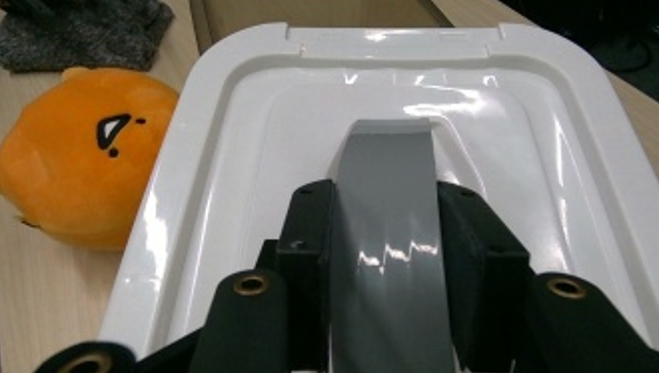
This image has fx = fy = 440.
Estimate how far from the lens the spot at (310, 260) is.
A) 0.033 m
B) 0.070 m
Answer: B) 0.070 m
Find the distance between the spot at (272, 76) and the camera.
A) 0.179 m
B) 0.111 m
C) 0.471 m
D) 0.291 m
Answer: A) 0.179 m
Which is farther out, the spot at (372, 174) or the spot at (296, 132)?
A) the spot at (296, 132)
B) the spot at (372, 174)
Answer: A) the spot at (296, 132)
